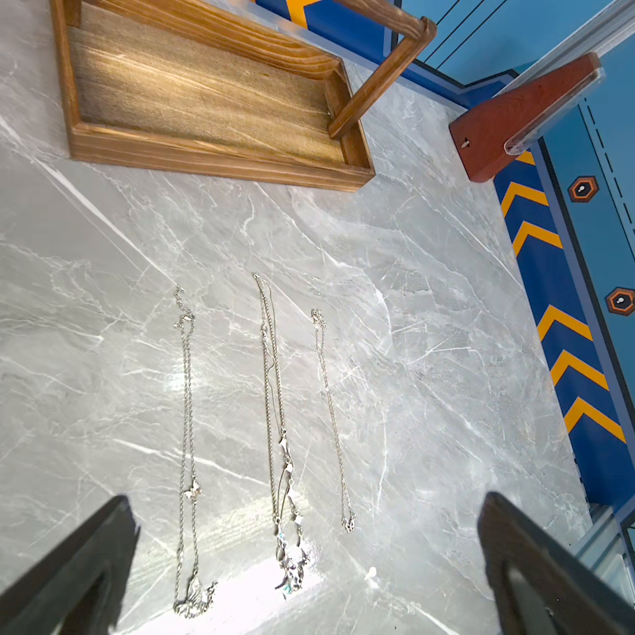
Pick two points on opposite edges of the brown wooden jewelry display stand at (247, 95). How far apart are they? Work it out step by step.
Actual size ≈ 29.6 cm
Endpoints: (62, 95), (380, 95)
Size in the image = 380 - 62 = 318 px
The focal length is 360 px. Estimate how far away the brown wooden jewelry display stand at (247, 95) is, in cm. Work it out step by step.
Depth = focal length × actual size / size in the image = 360 × 29.6 / 318 = 33.5 cm
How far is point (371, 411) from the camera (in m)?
0.370
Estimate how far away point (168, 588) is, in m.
0.235
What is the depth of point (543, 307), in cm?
69.0
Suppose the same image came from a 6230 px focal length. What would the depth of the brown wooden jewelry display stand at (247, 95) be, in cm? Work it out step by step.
Depth = focal length × actual size / size in the image = 6230 × 29.6 / 318 = 579.9 cm
